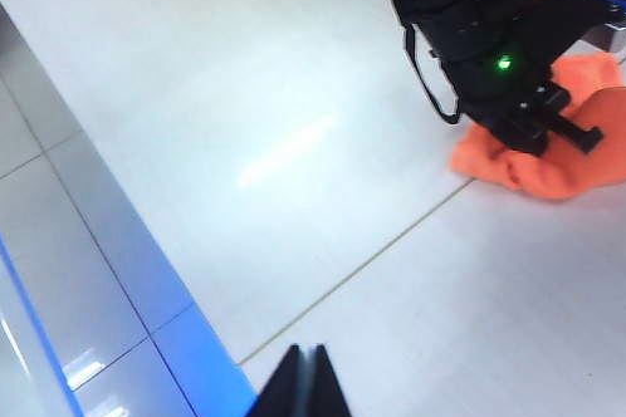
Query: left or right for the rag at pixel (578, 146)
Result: right
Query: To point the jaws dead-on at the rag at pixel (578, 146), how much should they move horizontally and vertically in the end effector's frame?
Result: right: 155 mm; down: 136 mm
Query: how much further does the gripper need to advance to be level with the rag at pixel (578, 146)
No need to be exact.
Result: 274 mm
